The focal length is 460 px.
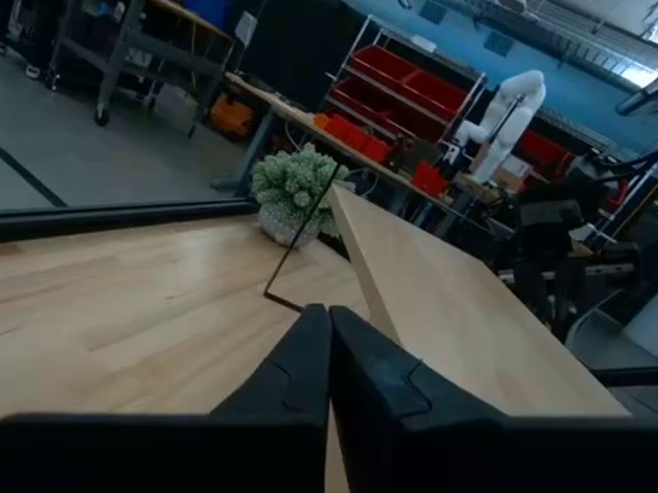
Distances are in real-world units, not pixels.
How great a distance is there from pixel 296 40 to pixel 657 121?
2.982 metres

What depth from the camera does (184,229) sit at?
53.8 centimetres

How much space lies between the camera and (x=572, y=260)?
56.3 centimetres

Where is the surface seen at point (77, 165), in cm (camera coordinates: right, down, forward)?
(-148.5, -47.8, 259.5)

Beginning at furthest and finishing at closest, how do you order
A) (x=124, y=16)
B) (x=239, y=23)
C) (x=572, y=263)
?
(x=239, y=23) > (x=124, y=16) > (x=572, y=263)

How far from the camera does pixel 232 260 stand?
1.755 ft

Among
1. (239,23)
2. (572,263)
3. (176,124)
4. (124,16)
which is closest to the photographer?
(572,263)

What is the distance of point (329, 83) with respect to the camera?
386.9 centimetres

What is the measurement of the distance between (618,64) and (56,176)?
4183mm

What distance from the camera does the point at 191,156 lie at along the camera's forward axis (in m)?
3.847

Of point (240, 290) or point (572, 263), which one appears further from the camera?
point (572, 263)

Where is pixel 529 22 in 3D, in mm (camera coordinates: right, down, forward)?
(1659, -1873, 3966)

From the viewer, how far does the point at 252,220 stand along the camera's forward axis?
26.93 inches

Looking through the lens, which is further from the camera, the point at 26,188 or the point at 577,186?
the point at 26,188

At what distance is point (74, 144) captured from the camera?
2828mm

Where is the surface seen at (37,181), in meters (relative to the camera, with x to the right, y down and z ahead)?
(-1.477, -0.332, 2.209)

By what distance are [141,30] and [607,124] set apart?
12.705 feet

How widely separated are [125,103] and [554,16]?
3.791 metres

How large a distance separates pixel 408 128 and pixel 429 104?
244 millimetres

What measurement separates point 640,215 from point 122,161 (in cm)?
393.5

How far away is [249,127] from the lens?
4398 mm

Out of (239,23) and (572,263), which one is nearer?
(572,263)

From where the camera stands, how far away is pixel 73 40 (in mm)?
3353
